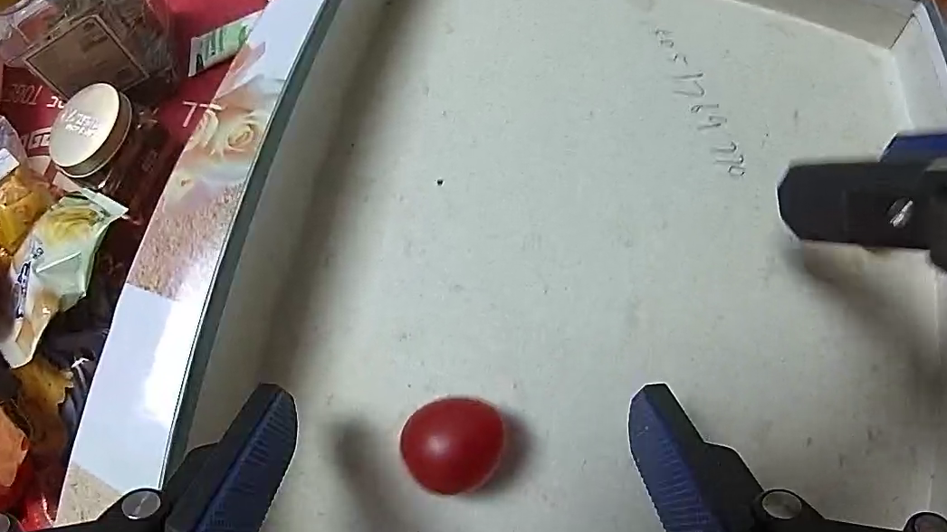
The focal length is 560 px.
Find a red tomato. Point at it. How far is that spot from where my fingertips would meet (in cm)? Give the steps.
Where the fingertips would meet: pixel (460, 389), depth: about 13.1 cm
Red tomato: pixel (454, 441), depth: about 11.5 cm
Forward = object depth - fingertip depth = 11.5 - 13.1 = -1.6 cm
Right of the fingertips: about -0.1 cm
Down from the fingertips: about 0.8 cm
Straight-line distance = sqrt(forward^2 + right^2 + down^2) = sqrt((-1.6)^2 + (-0.1)^2 + 0.8^2) = 1.8 cm
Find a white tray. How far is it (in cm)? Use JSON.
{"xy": [544, 114], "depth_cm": 16.5}
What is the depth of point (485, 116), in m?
0.17
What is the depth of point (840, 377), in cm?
13.1
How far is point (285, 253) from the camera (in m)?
0.15
